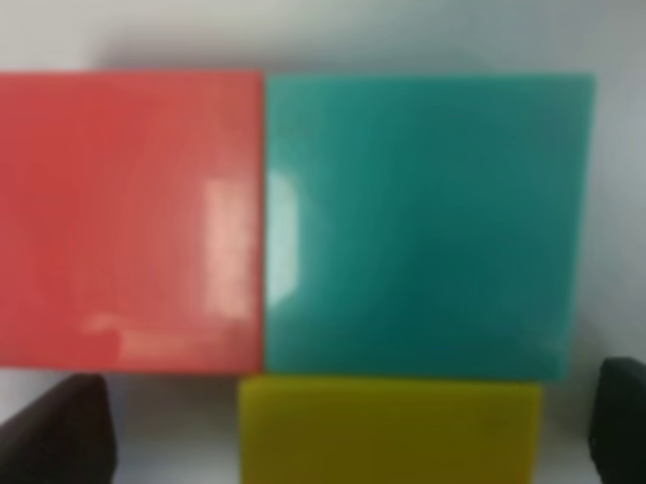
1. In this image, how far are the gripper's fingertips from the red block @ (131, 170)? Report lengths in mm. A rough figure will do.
60 mm
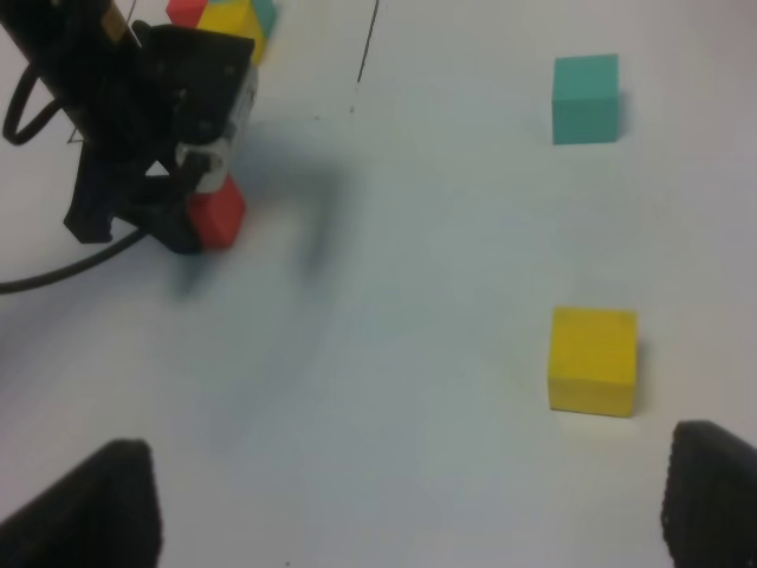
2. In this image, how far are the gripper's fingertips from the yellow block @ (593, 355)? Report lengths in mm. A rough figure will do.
253 mm
